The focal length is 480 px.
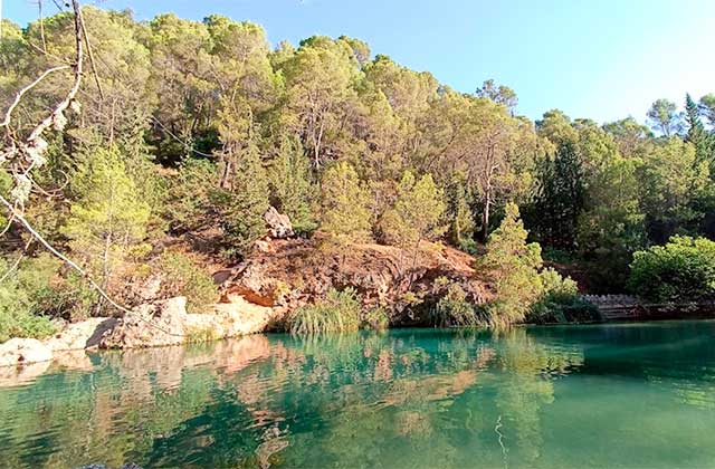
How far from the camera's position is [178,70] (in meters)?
31.4

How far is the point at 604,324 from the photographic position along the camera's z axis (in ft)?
65.9

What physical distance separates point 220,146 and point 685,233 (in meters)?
28.3

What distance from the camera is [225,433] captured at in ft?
21.1

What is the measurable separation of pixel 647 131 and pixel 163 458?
177ft

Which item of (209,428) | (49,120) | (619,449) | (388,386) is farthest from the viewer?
(388,386)

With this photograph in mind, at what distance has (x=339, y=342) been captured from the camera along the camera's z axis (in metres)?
16.8

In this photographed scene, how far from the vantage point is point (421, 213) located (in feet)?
75.2

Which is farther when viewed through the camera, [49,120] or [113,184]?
[113,184]

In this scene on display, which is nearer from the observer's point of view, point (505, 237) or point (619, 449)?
point (619, 449)

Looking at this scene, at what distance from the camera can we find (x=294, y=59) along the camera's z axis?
28594 mm

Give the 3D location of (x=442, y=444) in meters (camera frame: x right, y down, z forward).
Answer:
(1.03, 2.55, 5.86)

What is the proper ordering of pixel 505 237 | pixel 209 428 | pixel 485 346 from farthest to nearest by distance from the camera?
pixel 505 237 > pixel 485 346 > pixel 209 428

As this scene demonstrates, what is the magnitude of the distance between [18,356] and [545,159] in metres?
31.8

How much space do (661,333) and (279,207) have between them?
18.7 metres

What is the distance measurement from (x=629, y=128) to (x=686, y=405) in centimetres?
4673

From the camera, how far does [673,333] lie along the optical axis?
16.2m

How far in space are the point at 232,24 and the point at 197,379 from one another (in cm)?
2924

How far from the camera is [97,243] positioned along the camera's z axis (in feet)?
57.2

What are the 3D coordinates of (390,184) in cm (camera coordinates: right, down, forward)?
(194, -293, 2856)

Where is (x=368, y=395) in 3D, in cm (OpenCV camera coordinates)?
(19, 282, 846)

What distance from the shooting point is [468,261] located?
1025 inches

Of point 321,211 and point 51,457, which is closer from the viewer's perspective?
point 51,457
